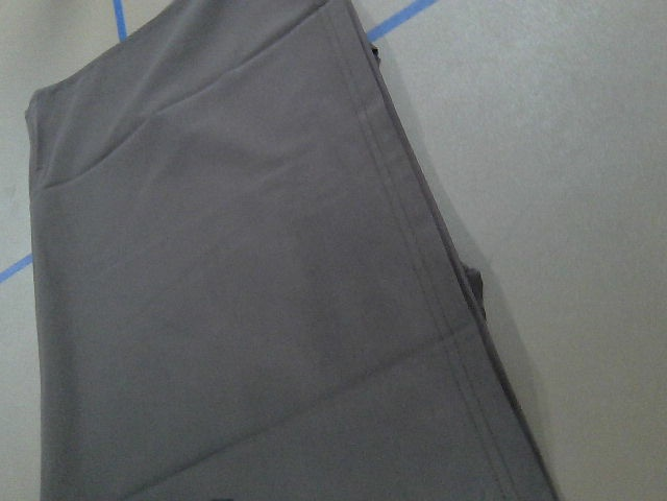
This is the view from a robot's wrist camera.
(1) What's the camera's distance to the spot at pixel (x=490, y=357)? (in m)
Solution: approximately 0.248 metres
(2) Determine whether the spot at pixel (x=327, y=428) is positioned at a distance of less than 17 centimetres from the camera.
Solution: no
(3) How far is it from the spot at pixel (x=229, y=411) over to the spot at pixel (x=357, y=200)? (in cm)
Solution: approximately 15.8 centimetres
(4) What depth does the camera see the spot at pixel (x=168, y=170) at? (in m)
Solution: approximately 0.389 metres
